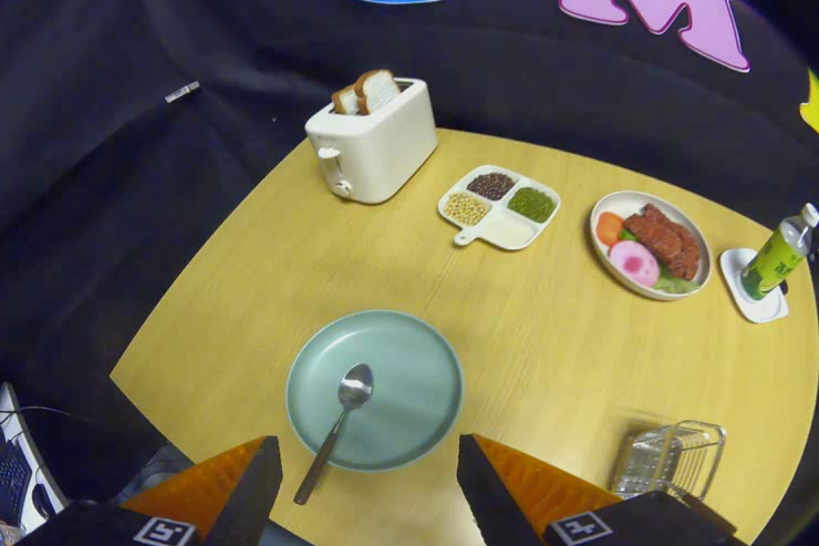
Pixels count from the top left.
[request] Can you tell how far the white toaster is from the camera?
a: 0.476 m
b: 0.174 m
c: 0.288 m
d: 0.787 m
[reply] a
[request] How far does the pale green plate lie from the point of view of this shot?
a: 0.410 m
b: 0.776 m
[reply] a
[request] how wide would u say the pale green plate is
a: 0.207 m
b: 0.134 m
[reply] a
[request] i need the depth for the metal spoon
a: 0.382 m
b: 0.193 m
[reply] a
